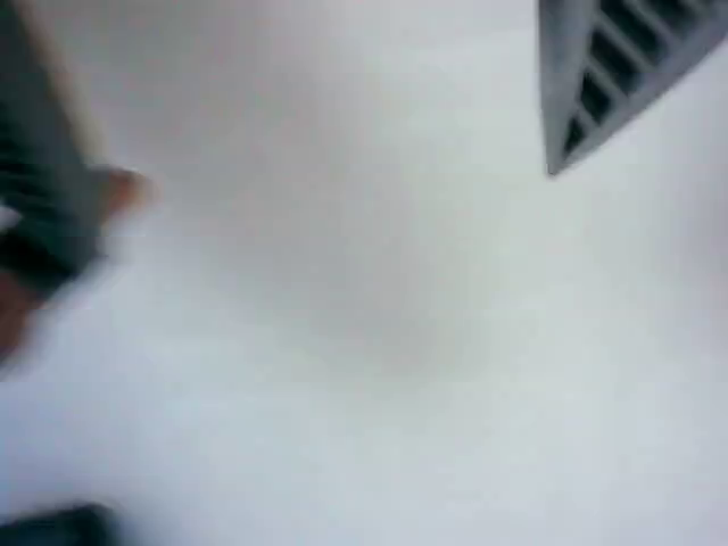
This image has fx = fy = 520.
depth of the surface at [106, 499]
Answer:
~245 millimeters.
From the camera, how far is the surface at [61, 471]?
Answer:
~244 millimeters.
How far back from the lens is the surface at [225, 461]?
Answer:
~255 millimeters.
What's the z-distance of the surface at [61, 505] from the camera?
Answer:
~242 millimeters.
